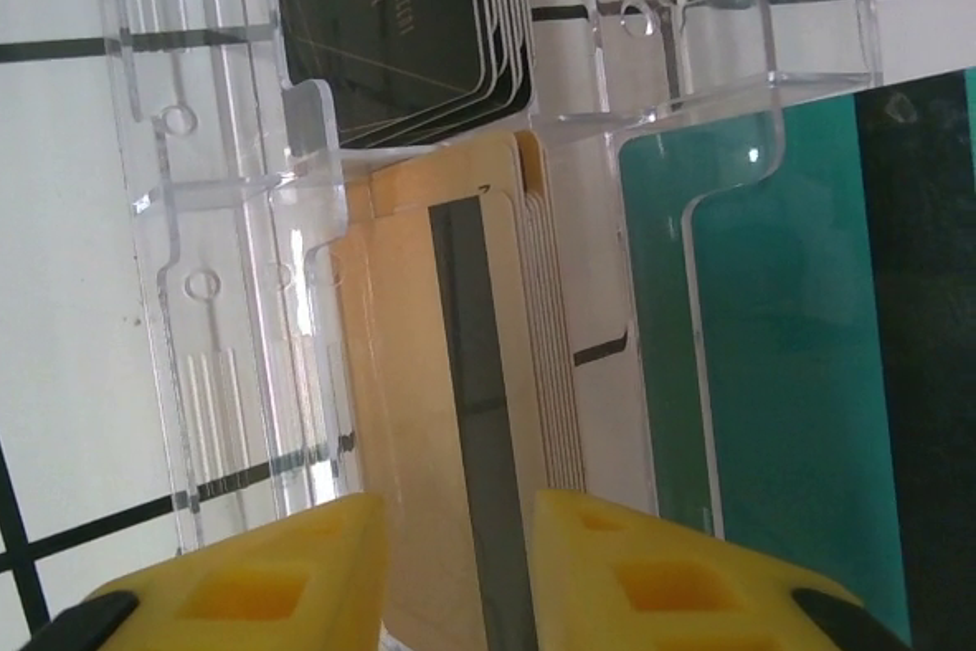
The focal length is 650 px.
moving the gripper 0.4 inches forward: do the fingertips end up short of the tan-gold card @ [415, 427]?
1) No
2) Yes
Answer: 2)
Without touching the camera, which way should the teal card @ [795, 379] be moved sideways so that it's centred horizontally in the frame?
1) left
2) right
Answer: 1)
Does the tan-gold card @ [415, 427] appear to the left or to the right of the teal card @ [795, 379] in the frame?
1) right
2) left
Answer: 2)
